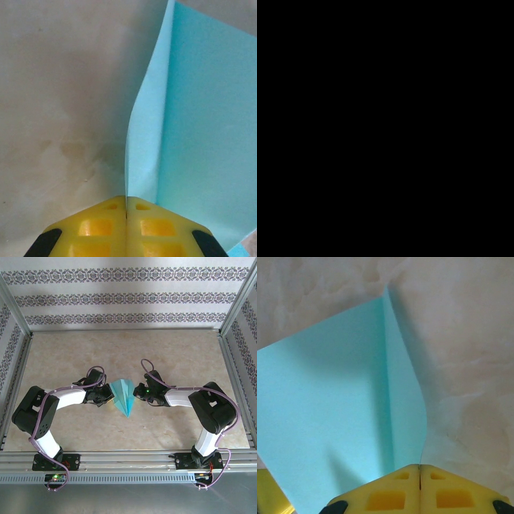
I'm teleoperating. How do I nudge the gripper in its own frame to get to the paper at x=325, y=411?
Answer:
Left by 4.7 cm / up by 1.3 cm / forward by 3.1 cm.
